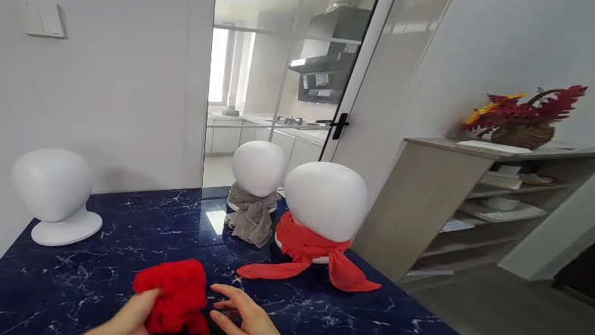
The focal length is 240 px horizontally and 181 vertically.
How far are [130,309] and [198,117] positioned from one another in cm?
67.3

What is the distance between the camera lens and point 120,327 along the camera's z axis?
235 mm

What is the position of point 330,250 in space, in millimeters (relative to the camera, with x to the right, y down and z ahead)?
(62, 231, 552)

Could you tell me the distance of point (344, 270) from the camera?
1.736 feet

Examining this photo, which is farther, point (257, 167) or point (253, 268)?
point (257, 167)

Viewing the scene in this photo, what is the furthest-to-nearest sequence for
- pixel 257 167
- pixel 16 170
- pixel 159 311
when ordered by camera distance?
pixel 257 167
pixel 16 170
pixel 159 311

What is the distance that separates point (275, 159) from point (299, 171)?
6.31 inches

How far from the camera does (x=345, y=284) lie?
530 millimetres

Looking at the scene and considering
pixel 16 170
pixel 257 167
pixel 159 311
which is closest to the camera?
pixel 159 311

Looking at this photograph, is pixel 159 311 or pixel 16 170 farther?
pixel 16 170

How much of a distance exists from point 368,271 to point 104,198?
2.624 feet

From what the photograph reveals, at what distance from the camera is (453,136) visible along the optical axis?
153.1cm

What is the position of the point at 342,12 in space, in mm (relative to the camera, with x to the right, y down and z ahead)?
(313, -1604, 2136)

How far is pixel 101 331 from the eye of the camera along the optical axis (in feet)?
0.720

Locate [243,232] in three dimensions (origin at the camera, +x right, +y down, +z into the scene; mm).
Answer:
(-137, 226, 615)

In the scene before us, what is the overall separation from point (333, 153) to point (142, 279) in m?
1.284

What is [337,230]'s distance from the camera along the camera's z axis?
534 millimetres

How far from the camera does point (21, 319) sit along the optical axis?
0.248m

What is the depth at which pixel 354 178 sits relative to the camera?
55.5cm

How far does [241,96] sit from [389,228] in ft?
8.638

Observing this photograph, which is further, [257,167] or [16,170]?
[257,167]

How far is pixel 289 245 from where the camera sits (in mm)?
577

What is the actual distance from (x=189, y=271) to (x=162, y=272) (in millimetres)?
44
